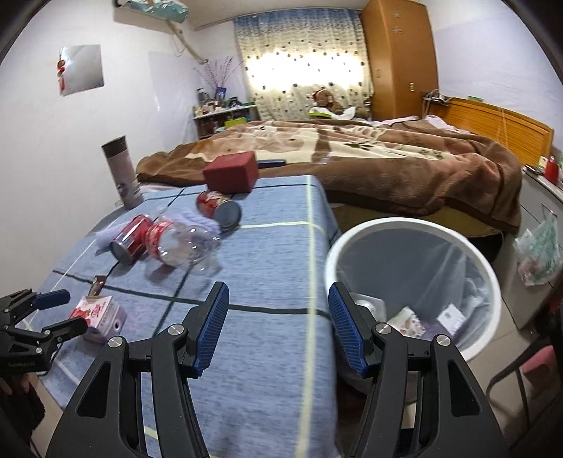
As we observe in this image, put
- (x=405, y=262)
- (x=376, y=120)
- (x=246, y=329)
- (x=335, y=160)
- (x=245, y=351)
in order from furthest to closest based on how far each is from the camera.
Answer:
1. (x=376, y=120)
2. (x=335, y=160)
3. (x=405, y=262)
4. (x=246, y=329)
5. (x=245, y=351)

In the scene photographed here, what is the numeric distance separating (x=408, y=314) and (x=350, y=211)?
41.3cm

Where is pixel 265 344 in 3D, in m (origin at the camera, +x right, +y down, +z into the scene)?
(-0.010, 0.098, 0.177)

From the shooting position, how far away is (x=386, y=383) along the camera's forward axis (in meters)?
0.05

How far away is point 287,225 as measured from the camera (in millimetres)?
326

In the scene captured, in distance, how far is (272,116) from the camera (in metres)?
2.39

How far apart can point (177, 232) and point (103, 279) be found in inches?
6.58

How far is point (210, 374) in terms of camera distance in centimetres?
15.4

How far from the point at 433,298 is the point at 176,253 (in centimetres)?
39.1

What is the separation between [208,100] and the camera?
2241mm

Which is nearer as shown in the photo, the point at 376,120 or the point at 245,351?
the point at 245,351

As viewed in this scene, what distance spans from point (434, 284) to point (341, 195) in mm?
411

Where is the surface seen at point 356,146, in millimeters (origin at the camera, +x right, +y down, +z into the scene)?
(359, -389, 863)

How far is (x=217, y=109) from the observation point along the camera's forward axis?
7.091 ft

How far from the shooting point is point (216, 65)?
2048 millimetres

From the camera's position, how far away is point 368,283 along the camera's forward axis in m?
0.32

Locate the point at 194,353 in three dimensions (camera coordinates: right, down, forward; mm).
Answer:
(-29, 42, 65)

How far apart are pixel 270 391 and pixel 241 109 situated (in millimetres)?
2575

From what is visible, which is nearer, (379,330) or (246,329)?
(379,330)

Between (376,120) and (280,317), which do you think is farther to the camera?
(376,120)

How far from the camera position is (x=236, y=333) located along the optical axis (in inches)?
7.45

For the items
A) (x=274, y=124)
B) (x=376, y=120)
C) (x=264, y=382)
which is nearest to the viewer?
(x=264, y=382)

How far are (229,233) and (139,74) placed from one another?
191.3 centimetres
